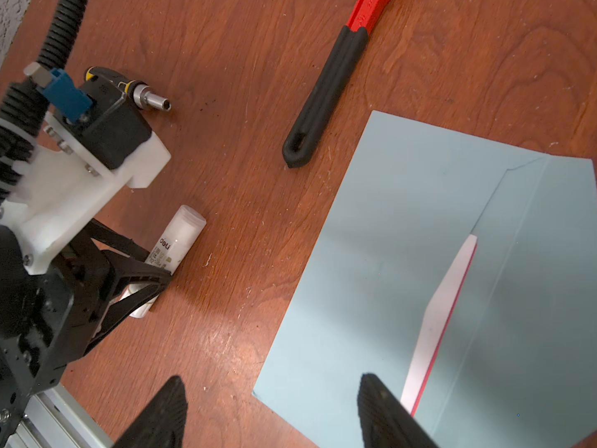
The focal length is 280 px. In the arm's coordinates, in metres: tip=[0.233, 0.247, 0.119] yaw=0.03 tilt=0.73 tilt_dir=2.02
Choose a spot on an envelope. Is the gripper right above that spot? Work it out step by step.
Envelope: pixel (526, 385)
Spot straight below the gripper: (323, 336)
Error right in the picture: about 0.114 m
Error up in the picture: about -0.018 m
Picture right, in the arm's axes = (cos(yaw), sin(yaw)) = (cos(0.03), sin(0.03)) = (1.000, 0.030)
Picture up, in the arm's axes = (-sin(yaw), cos(yaw)) = (-0.030, 1.000)
Move = error right * picture right + error up * picture up = 0.114 * (1.000, 0.030) + (-0.018) * (-0.030, 1.000) = (0.115, -0.015) m
New position = tip + move = (0.233, 0.247) + (0.115, -0.015) = (0.348, 0.232) m
Length of the move = sqrt(0.115^2 + (-0.015)^2) = 0.116 m
Lined up (within 0.02 m)? 0.116 >= 0.02, so no
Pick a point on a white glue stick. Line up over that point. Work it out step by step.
White glue stick: pixel (181, 233)
Spot straight below the gripper: (323, 336)
Error right in the picture: about -0.110 m
Error up in the picture: about 0.075 m
Picture right, in the arm's axes = (cos(yaw), sin(yaw)) = (cos(0.03), sin(0.03)) = (1.000, 0.030)
Picture up, in the arm's axes = (-sin(yaw), cos(yaw)) = (-0.030, 1.000)
Move = error right * picture right + error up * picture up = -0.110 * (1.000, 0.030) + 0.075 * (-0.030, 1.000) = (-0.112, 0.072) m
New position = tip + move = (0.233, 0.247) + (-0.112, 0.072) = (0.121, 0.319) m
Length of the move = sqrt((-0.112)^2 + 0.072^2) = 0.133 m
Lined up to begin with (within 0.02 m)? 0.133 >= 0.02, so no
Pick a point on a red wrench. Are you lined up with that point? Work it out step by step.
Red wrench: pixel (302, 140)
Spot straight below the gripper: (323, 336)
Error right in the picture: about -0.010 m
Error up in the picture: about 0.142 m
Picture right, in the arm's axes = (cos(yaw), sin(yaw)) = (cos(0.03), sin(0.03)) = (1.000, 0.030)
Picture up, in the arm's axes = (-sin(yaw), cos(yaw)) = (-0.030, 1.000)
Move = error right * picture right + error up * picture up = -0.010 * (1.000, 0.030) + 0.142 * (-0.030, 1.000) = (-0.014, 0.142) m
New position = tip + move = (0.233, 0.247) + (-0.014, 0.142) = (0.219, 0.389) m
Length of the move = sqrt((-0.014)^2 + 0.142^2) = 0.143 m
Lined up (within 0.02 m)? 0.143 >= 0.02, so no
